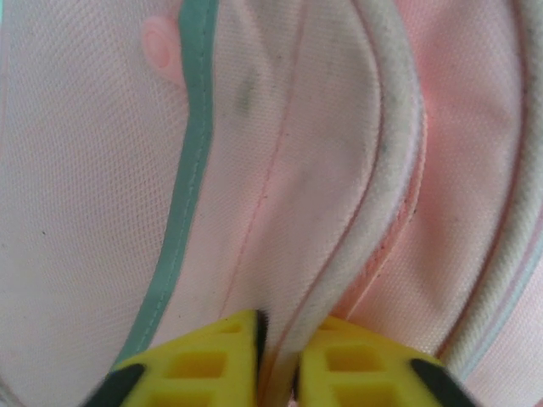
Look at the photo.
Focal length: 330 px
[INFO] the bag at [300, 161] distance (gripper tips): 4.7 centimeters
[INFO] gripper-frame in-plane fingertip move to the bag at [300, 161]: right: 0.5 centimeters, up: 4.6 centimeters
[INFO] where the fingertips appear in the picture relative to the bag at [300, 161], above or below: below
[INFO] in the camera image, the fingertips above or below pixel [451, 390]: above
